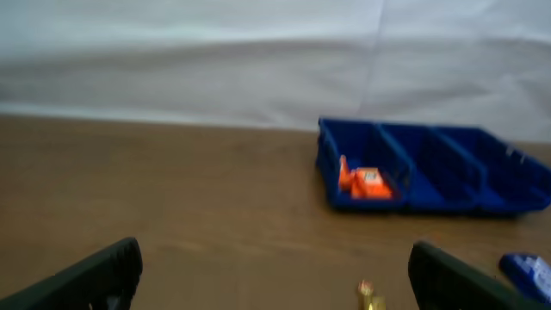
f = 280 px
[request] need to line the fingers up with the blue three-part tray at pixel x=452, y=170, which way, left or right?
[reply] right
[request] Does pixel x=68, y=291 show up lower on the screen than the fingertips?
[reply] yes
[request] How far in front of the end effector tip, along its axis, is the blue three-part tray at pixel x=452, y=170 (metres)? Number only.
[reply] 0.308
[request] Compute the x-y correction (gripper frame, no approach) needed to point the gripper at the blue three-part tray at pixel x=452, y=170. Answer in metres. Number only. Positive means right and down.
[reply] (0.255, 0.132)
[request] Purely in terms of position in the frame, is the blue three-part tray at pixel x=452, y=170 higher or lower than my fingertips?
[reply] higher
